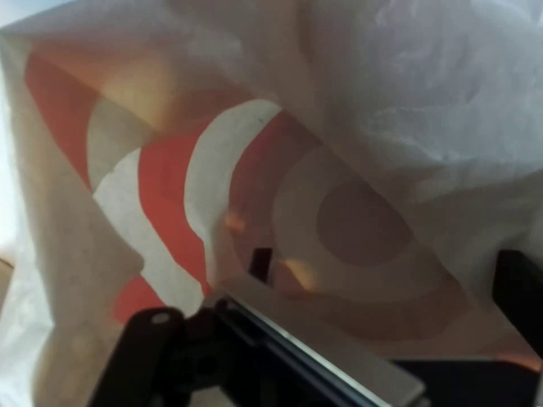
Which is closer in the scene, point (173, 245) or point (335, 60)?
point (335, 60)

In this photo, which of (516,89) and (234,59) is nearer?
(516,89)

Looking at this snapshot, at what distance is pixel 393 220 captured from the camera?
0.599 ft

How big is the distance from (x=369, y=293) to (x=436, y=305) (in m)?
0.032

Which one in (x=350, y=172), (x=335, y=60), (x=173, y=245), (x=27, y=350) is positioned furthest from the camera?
(x=173, y=245)

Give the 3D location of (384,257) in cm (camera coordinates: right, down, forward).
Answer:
(5.3, 2.5, 19.0)

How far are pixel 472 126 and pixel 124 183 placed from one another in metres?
0.152

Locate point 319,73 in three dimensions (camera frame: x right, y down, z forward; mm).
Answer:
(19, -51, 161)

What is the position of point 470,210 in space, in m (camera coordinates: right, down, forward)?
(0.077, 0.003, 0.155)

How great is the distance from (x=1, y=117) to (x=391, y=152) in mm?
197

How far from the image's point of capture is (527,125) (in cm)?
13.4

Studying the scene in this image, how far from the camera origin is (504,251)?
0.150m

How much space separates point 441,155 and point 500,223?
0.035 meters

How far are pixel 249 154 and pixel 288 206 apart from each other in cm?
3.0

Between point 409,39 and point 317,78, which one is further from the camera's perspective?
point 317,78

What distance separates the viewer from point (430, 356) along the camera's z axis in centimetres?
19.8

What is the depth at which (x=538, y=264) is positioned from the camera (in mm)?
148

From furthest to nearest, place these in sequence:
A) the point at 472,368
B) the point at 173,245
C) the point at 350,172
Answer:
the point at 173,245, the point at 350,172, the point at 472,368

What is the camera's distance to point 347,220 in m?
0.189

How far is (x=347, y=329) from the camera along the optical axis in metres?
0.209

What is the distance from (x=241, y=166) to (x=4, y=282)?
16.8 centimetres

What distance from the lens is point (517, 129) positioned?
13.5 centimetres

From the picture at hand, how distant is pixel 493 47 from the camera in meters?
0.132
